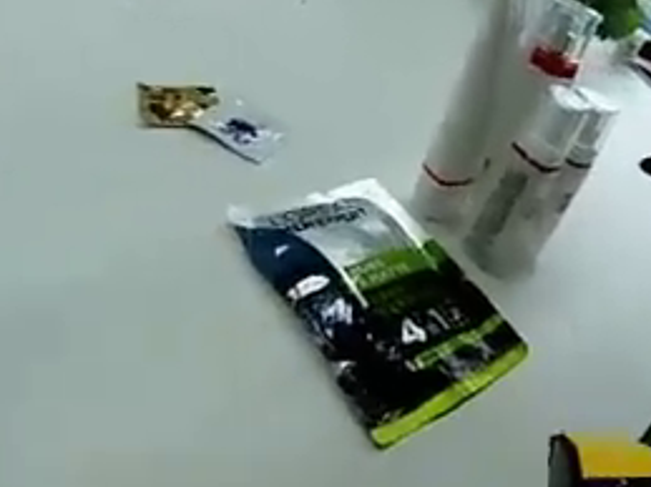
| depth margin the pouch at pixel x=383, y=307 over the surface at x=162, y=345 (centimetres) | 5.1 |
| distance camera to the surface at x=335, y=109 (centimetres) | 44.5 |
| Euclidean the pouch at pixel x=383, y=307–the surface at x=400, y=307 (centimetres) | 1.0 |
